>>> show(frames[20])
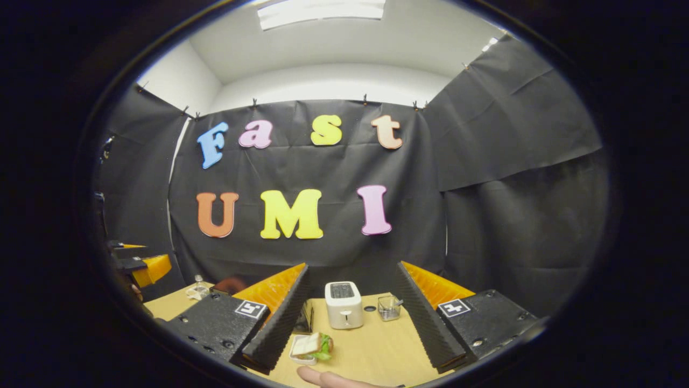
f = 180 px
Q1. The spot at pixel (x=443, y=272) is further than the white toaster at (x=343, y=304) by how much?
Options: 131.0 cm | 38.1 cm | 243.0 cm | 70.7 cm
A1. 38.1 cm

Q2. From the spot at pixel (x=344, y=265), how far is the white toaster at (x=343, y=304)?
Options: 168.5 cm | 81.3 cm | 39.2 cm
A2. 39.2 cm

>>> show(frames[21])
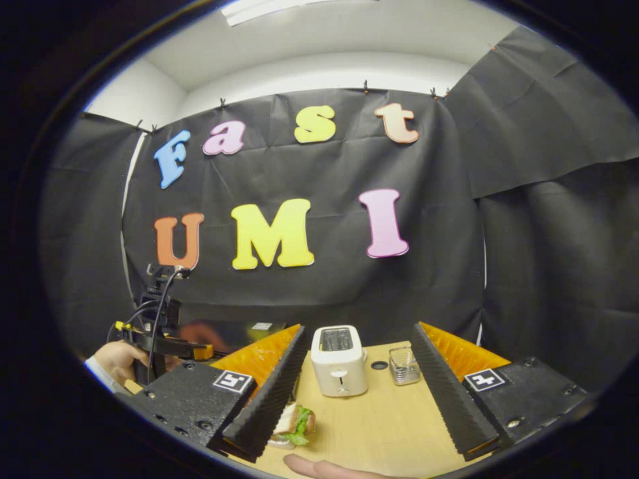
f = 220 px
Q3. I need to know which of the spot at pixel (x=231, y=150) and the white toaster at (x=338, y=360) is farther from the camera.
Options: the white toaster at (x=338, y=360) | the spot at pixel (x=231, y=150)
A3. the spot at pixel (x=231, y=150)

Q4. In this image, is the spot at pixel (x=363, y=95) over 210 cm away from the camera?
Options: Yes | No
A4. No

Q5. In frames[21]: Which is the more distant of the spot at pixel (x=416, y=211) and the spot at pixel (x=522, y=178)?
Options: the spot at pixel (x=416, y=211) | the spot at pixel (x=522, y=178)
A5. the spot at pixel (x=416, y=211)

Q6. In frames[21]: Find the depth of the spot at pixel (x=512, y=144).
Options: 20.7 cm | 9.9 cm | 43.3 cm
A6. 43.3 cm

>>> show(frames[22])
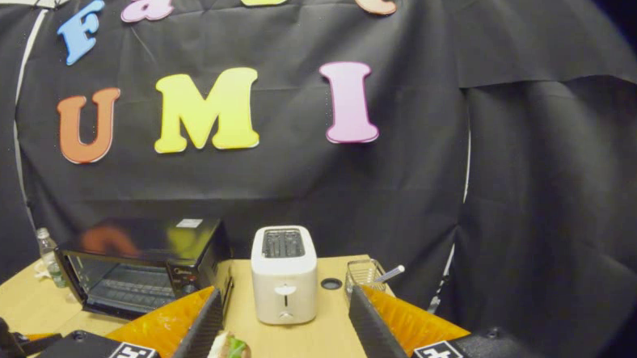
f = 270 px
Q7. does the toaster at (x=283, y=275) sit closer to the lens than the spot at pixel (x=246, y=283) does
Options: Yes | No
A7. Yes

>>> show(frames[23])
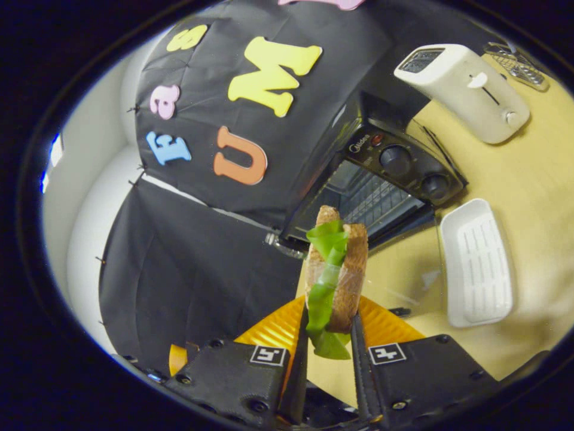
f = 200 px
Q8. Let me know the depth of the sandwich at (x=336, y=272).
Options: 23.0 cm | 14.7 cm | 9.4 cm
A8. 9.4 cm

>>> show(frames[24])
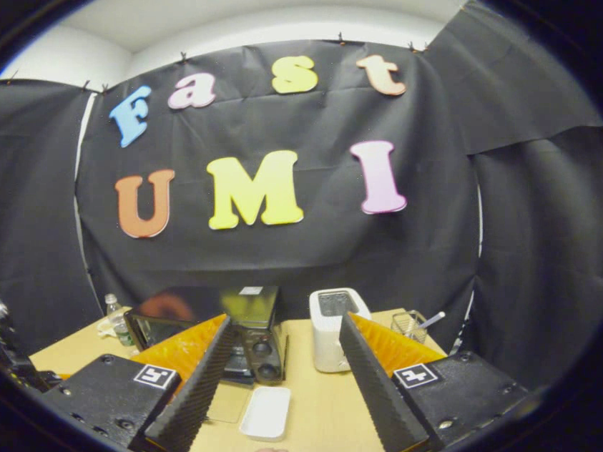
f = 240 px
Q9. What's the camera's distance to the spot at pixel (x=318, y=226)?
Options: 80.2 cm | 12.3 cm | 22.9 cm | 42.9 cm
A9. 80.2 cm

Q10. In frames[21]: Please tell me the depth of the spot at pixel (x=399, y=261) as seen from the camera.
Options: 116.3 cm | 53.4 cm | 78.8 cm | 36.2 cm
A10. 78.8 cm

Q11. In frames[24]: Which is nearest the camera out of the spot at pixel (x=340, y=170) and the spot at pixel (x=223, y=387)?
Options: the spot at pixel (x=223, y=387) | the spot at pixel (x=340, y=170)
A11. the spot at pixel (x=223, y=387)

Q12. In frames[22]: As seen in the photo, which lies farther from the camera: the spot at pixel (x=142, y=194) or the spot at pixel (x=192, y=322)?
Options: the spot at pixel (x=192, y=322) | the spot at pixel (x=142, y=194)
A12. the spot at pixel (x=142, y=194)

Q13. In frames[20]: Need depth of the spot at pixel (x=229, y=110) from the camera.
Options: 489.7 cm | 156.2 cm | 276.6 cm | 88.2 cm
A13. 88.2 cm

